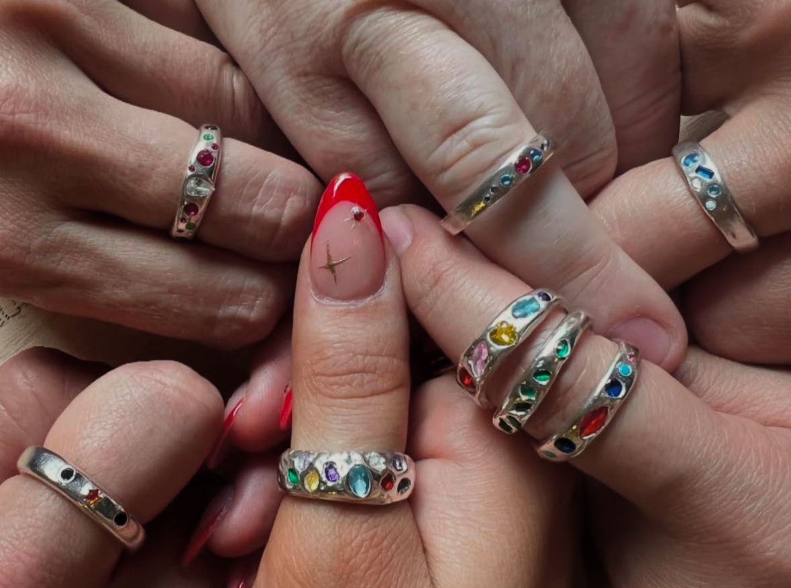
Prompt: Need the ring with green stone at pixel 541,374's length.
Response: 1 inch

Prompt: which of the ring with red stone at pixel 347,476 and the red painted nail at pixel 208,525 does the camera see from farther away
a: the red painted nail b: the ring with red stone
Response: a

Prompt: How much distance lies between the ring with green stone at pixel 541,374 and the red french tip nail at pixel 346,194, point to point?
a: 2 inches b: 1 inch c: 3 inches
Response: a

